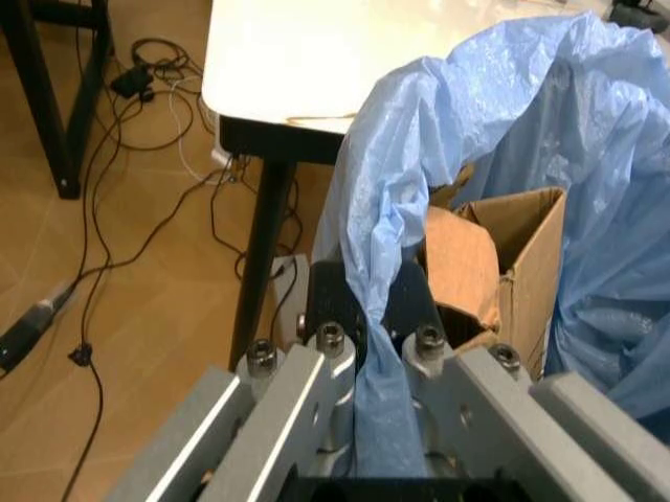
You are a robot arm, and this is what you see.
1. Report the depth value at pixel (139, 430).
844 millimetres.
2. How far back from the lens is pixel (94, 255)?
1036 millimetres.
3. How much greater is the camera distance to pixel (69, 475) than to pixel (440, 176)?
606 millimetres.
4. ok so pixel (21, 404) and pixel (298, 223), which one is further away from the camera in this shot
Pixel (298, 223).
